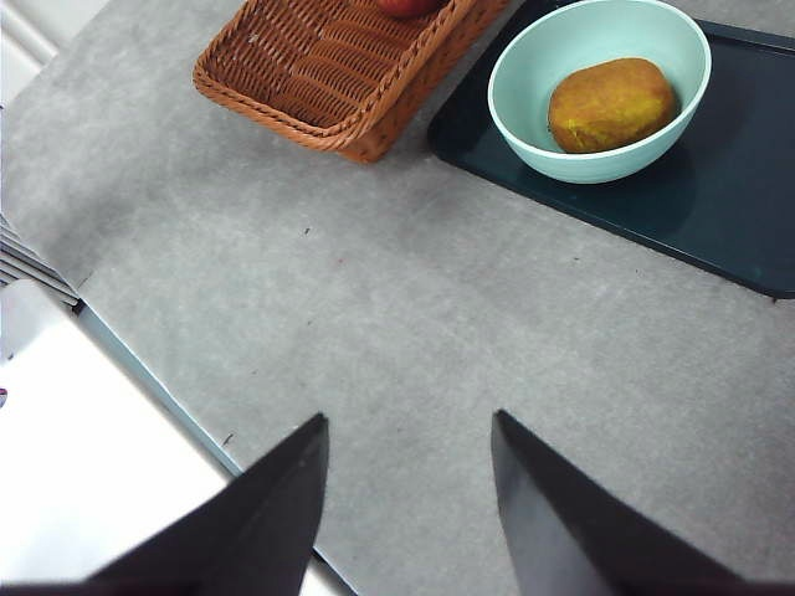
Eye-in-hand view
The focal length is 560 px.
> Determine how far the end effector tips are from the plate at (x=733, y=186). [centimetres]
28.6
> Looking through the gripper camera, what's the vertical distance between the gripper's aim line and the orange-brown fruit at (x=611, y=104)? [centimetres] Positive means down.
-5.8
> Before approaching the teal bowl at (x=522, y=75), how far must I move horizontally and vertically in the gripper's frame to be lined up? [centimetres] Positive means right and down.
7.3, -7.4
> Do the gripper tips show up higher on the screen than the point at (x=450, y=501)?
yes
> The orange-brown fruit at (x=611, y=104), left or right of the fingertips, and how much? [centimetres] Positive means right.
11.5
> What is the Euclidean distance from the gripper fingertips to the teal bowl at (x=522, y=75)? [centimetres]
30.0
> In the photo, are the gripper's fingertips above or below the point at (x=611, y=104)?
below
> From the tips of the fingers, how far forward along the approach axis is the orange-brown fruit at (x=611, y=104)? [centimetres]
23.3
